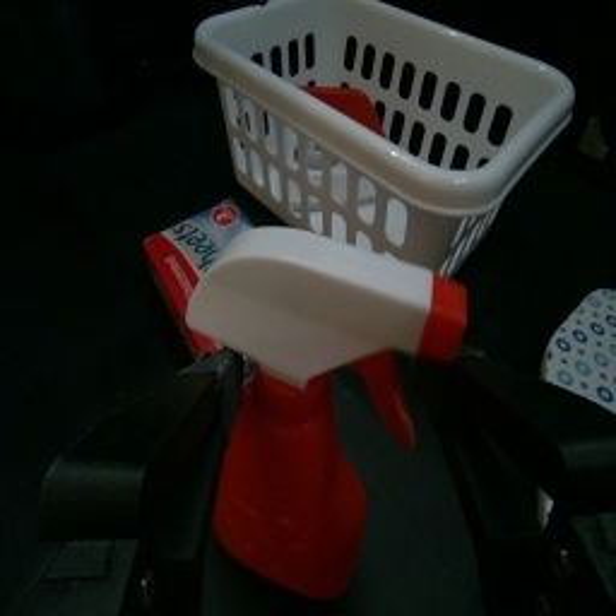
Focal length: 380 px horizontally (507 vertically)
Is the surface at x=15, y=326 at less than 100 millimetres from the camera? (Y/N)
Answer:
N.
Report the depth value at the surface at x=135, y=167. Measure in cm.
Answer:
About 42.3 centimetres.
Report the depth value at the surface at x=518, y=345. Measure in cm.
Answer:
About 29.5 centimetres.
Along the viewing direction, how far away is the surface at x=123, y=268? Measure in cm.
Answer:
About 32.5 centimetres.
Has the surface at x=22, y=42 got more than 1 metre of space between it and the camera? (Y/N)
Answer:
N.
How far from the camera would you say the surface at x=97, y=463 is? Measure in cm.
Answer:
About 7.6 centimetres.
